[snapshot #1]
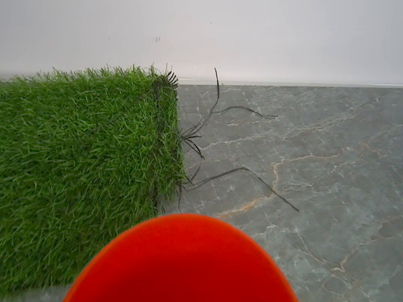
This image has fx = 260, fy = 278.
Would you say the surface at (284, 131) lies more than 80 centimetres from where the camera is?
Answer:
No.
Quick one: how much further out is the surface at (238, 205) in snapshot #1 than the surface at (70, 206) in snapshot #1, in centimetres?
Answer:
7.2 centimetres.
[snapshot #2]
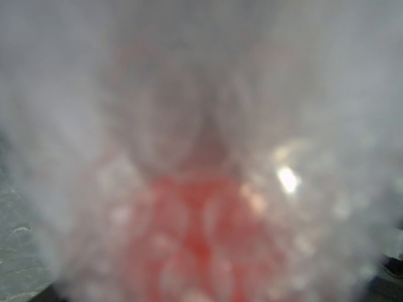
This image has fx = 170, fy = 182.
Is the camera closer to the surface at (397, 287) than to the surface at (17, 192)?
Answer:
Yes.
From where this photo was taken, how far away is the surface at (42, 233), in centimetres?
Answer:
13.1 centimetres.
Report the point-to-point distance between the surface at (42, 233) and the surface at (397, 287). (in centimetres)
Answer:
21.1 centimetres.
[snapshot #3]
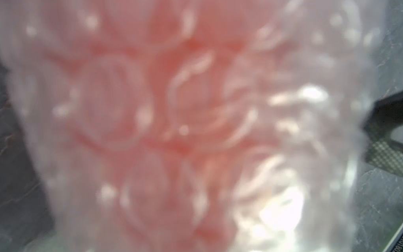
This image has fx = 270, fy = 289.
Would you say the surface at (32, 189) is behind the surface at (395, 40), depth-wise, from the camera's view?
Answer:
No.
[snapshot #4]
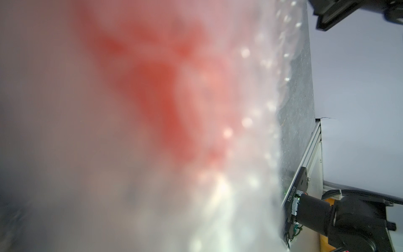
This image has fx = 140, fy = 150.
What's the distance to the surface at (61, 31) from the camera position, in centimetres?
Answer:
7.6 centimetres.
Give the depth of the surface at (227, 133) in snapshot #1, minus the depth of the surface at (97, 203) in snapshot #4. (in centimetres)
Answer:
25.5 centimetres.
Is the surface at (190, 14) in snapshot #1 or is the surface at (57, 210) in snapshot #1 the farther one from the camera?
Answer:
The surface at (190, 14) in snapshot #1.
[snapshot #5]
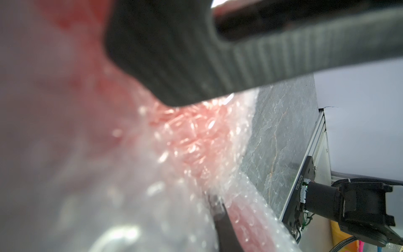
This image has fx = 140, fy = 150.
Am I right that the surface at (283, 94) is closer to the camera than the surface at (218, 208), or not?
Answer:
No.
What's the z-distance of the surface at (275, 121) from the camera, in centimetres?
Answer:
25.2 centimetres.
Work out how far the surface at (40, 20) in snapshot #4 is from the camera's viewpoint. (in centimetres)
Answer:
7.1 centimetres.
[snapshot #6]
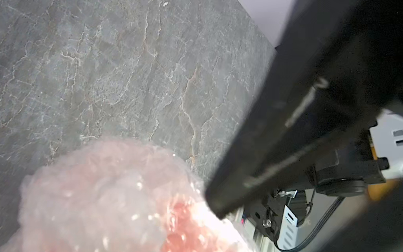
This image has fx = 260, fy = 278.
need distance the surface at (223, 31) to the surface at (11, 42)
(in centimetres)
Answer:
35.8 centimetres.
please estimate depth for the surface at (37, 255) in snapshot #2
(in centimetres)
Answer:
13.8 centimetres.
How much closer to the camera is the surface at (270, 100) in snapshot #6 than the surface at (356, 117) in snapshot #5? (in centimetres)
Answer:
36.5 centimetres.
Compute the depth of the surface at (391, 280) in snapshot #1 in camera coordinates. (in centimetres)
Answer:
27.6 centimetres.
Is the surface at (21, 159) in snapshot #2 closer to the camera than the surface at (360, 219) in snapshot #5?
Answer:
Yes.
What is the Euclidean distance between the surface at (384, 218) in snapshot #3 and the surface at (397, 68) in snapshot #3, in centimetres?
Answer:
14.6 centimetres.
